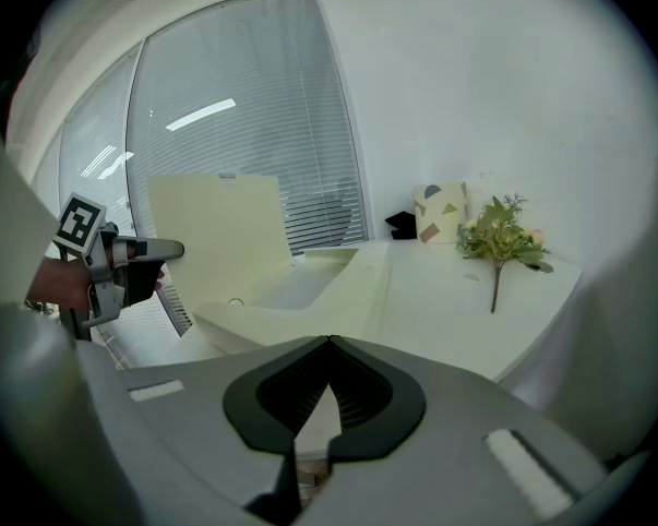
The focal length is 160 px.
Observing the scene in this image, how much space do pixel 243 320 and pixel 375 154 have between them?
68.3 cm

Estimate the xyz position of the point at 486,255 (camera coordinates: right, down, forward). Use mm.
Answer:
(363, -14, 293)

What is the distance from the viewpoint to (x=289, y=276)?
15.73 inches

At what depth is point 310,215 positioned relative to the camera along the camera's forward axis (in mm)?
647

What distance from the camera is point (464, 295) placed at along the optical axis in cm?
21.5

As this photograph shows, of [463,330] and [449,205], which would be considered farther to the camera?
[449,205]

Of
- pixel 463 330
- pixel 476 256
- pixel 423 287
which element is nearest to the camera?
pixel 463 330

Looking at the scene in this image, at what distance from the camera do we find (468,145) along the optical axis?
348mm

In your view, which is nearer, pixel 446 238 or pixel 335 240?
pixel 446 238

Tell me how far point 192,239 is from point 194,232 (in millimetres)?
12

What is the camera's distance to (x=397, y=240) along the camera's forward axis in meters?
0.592

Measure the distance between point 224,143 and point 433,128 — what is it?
82.4 centimetres

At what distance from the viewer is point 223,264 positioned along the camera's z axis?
0.931 ft

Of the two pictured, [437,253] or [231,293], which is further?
[437,253]

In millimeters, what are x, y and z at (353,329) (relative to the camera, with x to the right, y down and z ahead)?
(22, 60, 144)

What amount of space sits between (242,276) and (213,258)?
2.87 inches

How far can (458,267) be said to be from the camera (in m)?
0.295

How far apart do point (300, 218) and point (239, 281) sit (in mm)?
402

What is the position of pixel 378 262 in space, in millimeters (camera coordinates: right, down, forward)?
(83, -1, 272)

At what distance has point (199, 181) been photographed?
22.9 centimetres

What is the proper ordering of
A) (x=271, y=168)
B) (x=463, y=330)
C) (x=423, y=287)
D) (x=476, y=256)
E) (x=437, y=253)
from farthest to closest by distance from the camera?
(x=271, y=168) → (x=437, y=253) → (x=476, y=256) → (x=423, y=287) → (x=463, y=330)

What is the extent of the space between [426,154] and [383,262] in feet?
2.026

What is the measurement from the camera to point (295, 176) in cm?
59.2
